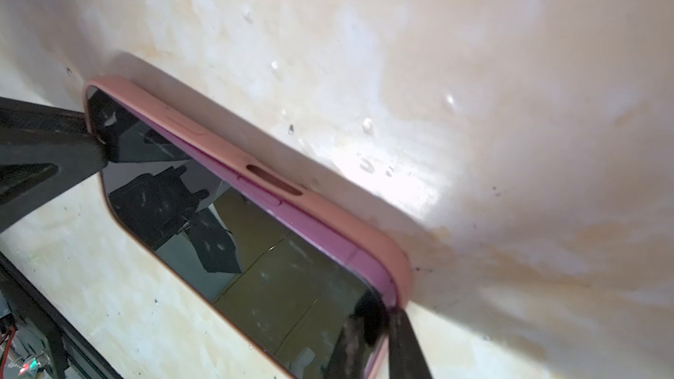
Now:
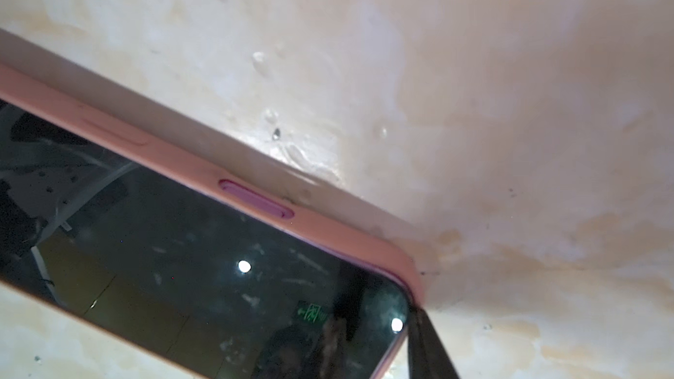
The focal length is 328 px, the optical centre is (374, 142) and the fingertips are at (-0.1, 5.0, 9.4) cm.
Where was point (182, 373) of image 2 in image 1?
[235, 332]
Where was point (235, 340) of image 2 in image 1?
[260, 309]
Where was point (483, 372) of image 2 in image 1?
out of view
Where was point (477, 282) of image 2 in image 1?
[470, 285]
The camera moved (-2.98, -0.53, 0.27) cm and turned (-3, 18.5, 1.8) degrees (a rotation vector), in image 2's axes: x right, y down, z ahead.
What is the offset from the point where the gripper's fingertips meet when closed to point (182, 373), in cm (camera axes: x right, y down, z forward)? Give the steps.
Match in image 1: (235, 332)
Lens distortion: small
With the camera's turn undone = (235, 332) rotated by (3, -18.5, -1.8) degrees = (100, 355)
Disparity in x = 100 - 182 = -82 px
Pixels from centre = 100 - 374 = -274 px
Depth = (focal length * move right - pixels from centre * move ahead) / disparity = (328 * (-2.98) - (-274) * 0.27) / (-82) = (-977.44 - (-73.98)) / (-82) = -903.46 / (-82) = 11.0 cm
Right of the camera ≈ -6.5 cm
Down from the camera ≈ 7.3 cm
Offset = (right, down, depth) - fingertips = (-6.5, 7.3, 11.0) - (-0.1, 5.0, 9.4) = (-6.4, 2.3, 1.6) cm
Is that point where the fingertips would close? no
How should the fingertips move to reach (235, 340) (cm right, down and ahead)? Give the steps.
Match in image 1: (260, 309)
Lens distortion: small
With the camera's turn undone = (260, 309) rotated by (3, -18.5, -1.8) degrees = (133, 322)
Disparity in x = 133 - 235 = -102 px
Pixels from centre = 133 - 374 = -241 px
Depth = (focal length * move right - pixels from centre * move ahead) / disparity = (328 * (-2.98) - (-241) * 0.27) / (-102) = (-977.44 - (-65.07)) / (-102) = -912.37 / (-102) = 8.9 cm
Right of the camera ≈ -3.8 cm
Down from the camera ≈ 5.1 cm
Offset = (right, down, depth) - fingertips = (-3.8, 5.1, 8.9) - (-0.1, 5.0, 9.4) = (-3.7, 0.1, -0.5) cm
Is that point where the fingertips would close? maybe
